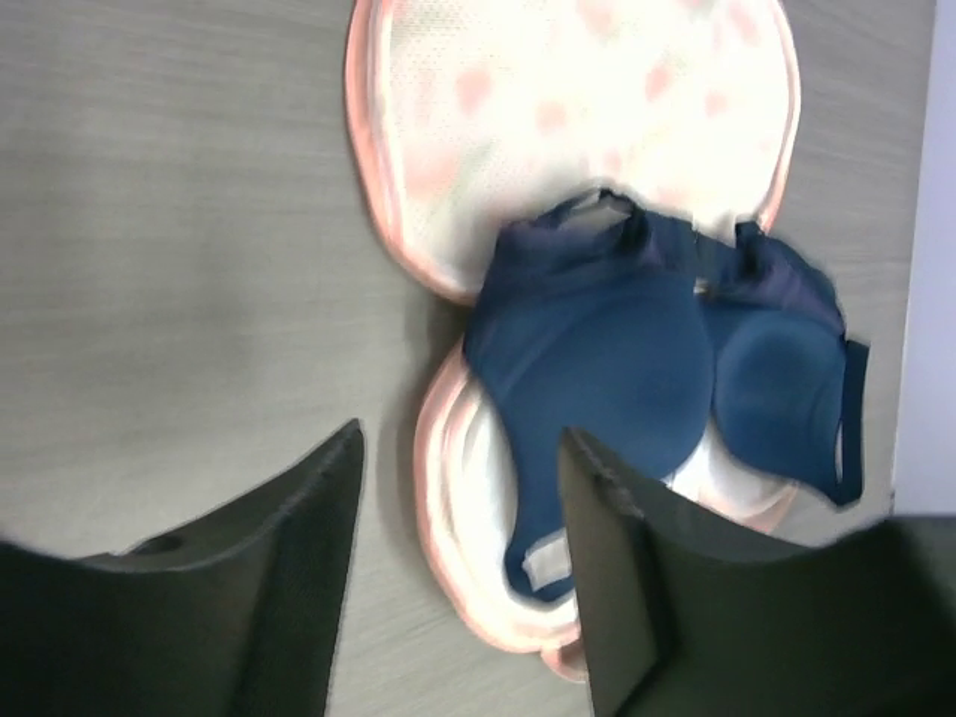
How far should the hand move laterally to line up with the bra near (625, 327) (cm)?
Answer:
6.8 cm to the right
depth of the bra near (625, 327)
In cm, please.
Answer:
25.7 cm
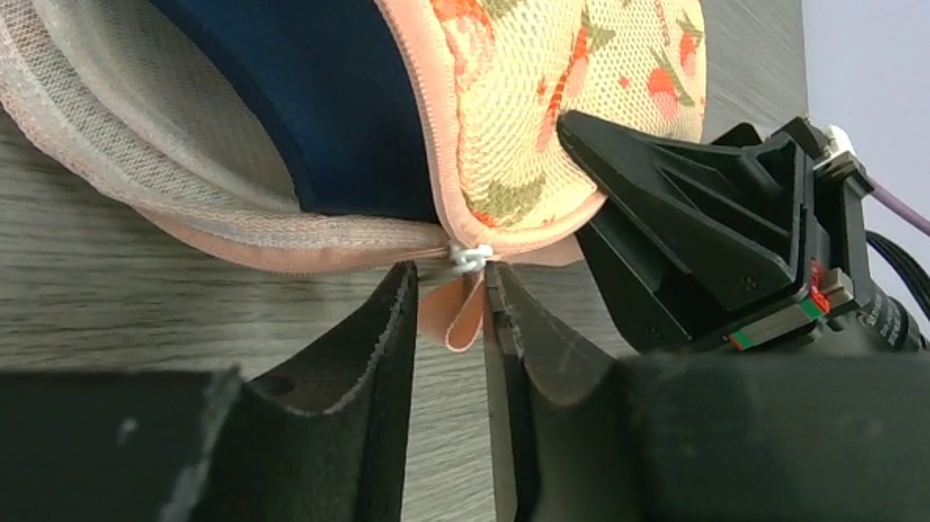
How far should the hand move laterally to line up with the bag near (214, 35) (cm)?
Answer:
4.5 cm to the left
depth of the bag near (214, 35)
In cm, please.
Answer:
11.6 cm
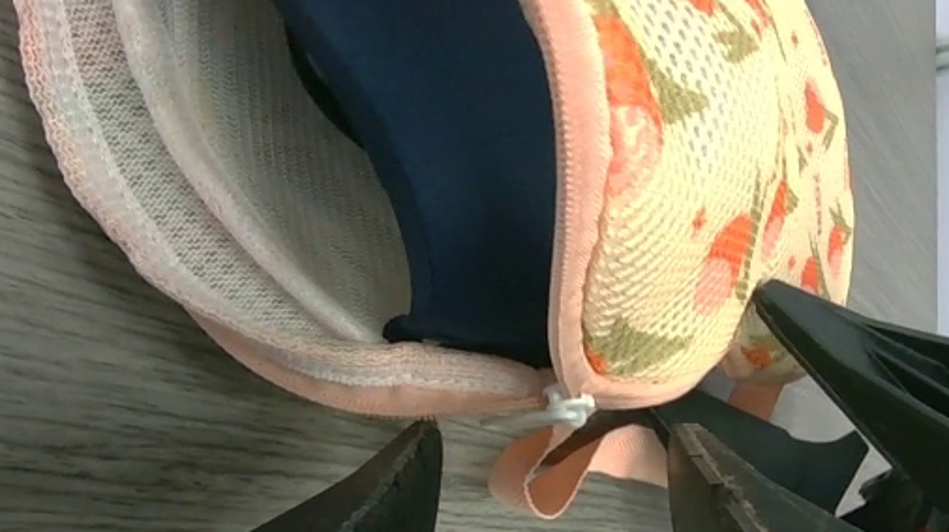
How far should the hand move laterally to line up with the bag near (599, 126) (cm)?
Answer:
0.6 cm to the right
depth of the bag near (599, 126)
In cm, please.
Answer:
10.3 cm
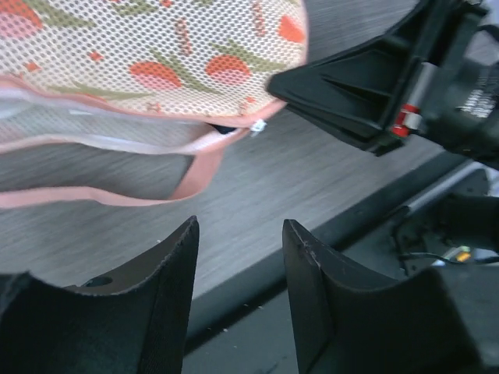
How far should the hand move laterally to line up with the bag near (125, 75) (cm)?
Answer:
7.0 cm to the left
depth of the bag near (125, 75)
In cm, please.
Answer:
18.2 cm
